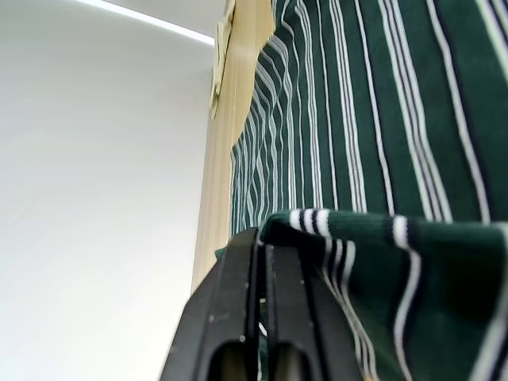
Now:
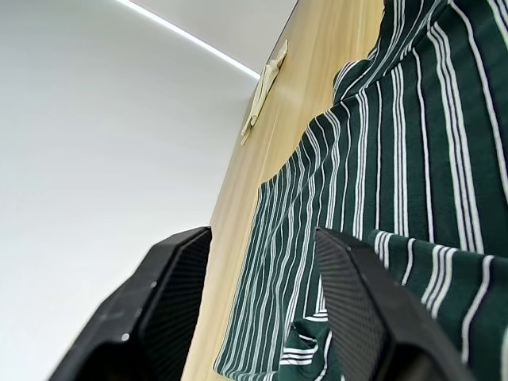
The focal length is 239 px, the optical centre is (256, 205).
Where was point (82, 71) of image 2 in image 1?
[35, 80]
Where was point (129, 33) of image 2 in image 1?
[73, 29]
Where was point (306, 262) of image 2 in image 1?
[283, 203]
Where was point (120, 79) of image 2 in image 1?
[75, 79]
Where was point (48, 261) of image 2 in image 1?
[53, 274]
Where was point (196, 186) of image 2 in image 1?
[181, 172]
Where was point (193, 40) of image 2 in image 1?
[141, 21]
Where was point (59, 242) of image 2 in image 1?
[58, 254]
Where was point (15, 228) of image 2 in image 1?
[12, 250]
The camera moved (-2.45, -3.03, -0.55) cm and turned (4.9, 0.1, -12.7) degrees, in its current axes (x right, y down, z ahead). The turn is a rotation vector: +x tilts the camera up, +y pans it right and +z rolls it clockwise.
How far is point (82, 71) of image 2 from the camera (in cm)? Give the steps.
Match in image 1: (35, 80)
Lens distortion: small
With the camera's turn undone = (35, 80) rotated by (-4.9, -0.1, 12.7) degrees = (74, 62)
Shift in y = 62 - 71 = -9 px, too small to triangulate
Estimated depth ≈ 71.9 cm
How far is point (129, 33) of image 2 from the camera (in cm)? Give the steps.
Match in image 1: (73, 29)
Lens distortion: small
With the camera's turn undone = (73, 29) rotated by (-4.9, -0.1, 12.7) degrees = (122, 26)
Shift in x = 122 - 129 = -7 px, too small to triangulate
Estimated depth ≈ 81.2 cm
